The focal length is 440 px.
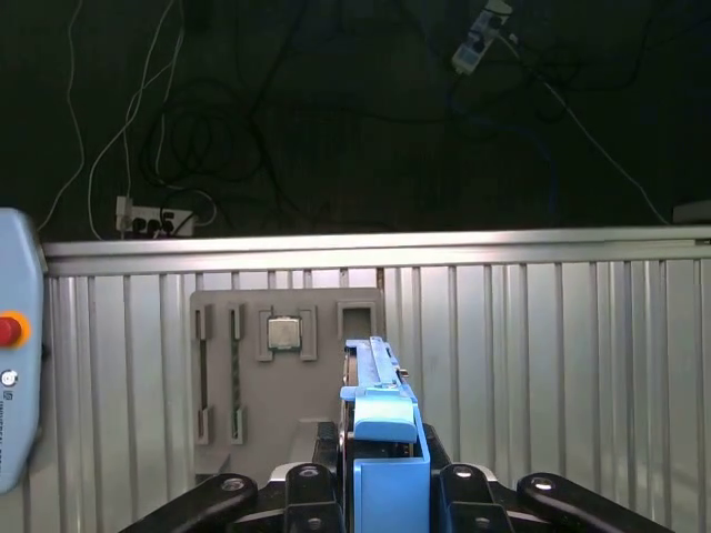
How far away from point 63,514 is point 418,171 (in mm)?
1098

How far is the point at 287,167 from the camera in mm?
1278

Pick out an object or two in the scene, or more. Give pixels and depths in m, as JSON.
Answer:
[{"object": "processor", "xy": [286, 331], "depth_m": 0.460}, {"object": "disk", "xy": [386, 426], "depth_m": 0.125}, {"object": "grey parts fixture", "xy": [223, 379], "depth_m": 0.470}, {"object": "ribbed metal table", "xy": [556, 368], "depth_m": 0.481}]

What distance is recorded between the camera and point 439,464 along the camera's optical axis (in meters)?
0.123

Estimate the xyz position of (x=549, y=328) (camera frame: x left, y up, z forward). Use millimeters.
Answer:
(-213, -61, 481)

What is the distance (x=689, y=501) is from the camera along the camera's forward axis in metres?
0.482

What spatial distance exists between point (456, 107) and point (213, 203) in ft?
2.492

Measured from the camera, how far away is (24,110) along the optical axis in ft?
4.204

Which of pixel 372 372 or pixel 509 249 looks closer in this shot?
pixel 372 372

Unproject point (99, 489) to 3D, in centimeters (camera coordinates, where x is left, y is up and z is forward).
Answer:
(28.2, -23.9, 47.9)

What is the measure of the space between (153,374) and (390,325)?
10.39 inches

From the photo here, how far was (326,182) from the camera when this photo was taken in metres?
1.279

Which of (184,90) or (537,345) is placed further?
(184,90)

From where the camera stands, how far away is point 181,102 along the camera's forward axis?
1274 mm

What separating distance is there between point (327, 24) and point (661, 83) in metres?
0.994

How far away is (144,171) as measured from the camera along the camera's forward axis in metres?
1.283

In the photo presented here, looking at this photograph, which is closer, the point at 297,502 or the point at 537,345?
the point at 297,502

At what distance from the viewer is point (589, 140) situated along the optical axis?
1278 millimetres
